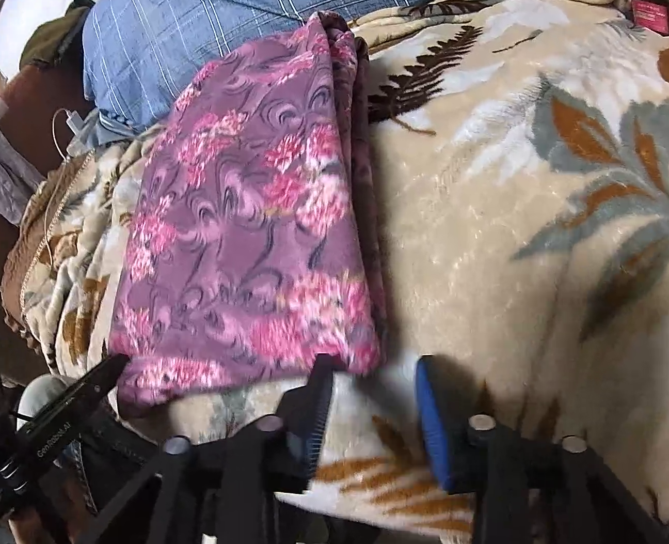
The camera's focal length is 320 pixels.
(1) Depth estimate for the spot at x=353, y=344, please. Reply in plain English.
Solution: Around 0.117 meters.
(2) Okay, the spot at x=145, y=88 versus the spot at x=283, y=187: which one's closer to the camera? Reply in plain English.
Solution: Should be the spot at x=283, y=187.
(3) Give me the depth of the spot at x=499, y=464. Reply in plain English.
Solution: Looks like 0.056 meters.
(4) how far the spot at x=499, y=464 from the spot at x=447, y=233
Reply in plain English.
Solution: Somewhere around 0.100 meters.
